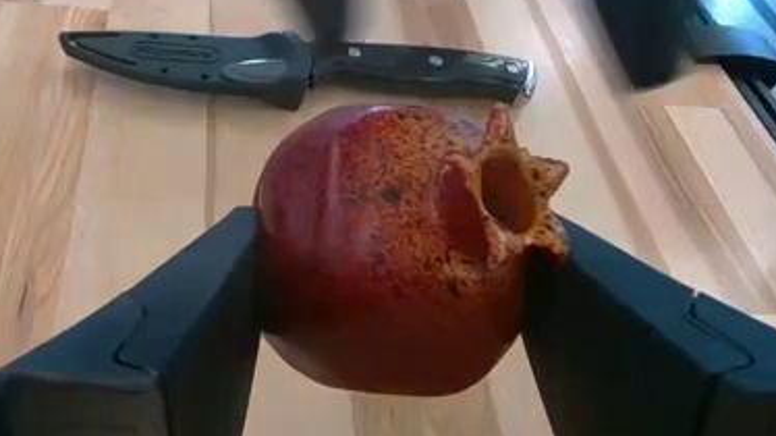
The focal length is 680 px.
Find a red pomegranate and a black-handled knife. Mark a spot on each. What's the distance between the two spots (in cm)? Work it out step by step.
Red pomegranate: pixel (395, 250), depth: about 8.6 cm
Black-handled knife: pixel (293, 61), depth: about 27.2 cm
Offset in the image plane: about 4.8 cm
Depth offset = 27.2 - 8.6 = 18.6 cm
Straight-line distance = sqrt(offset in the image plane^2 + depth offset^2) = sqrt(4.8^2 + 18.6^2) = 19.2 cm
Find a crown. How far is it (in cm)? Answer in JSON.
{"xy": [517, 185], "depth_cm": 9.2}
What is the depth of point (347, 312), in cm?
8.6
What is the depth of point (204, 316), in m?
0.070
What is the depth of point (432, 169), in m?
0.091
